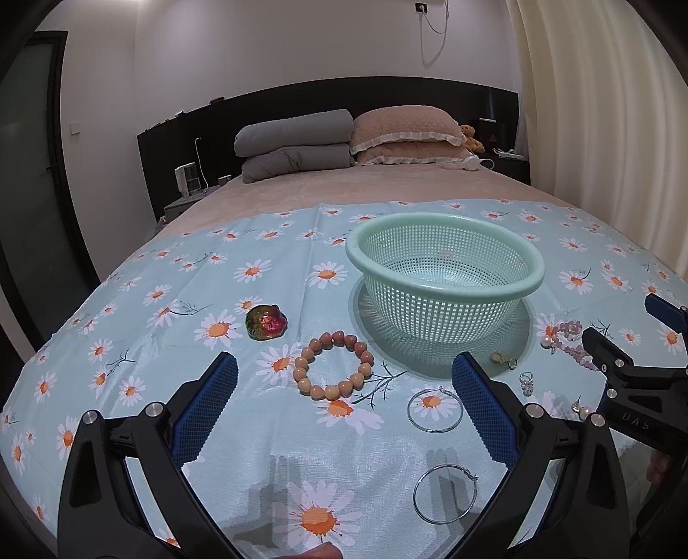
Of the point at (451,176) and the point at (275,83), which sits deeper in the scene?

The point at (275,83), I'd say.

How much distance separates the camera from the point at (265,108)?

The depth is 1.44 m.

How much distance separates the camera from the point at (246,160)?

I'd say 1.29 m.

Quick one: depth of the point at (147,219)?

About 1.68 m.

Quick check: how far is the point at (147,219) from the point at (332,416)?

Just about 2.25 m.

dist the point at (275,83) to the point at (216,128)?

Approximately 0.51 m.

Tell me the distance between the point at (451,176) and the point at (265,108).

I get 1.29 m.

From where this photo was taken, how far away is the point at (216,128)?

It's roughly 1.47 m from the lens.

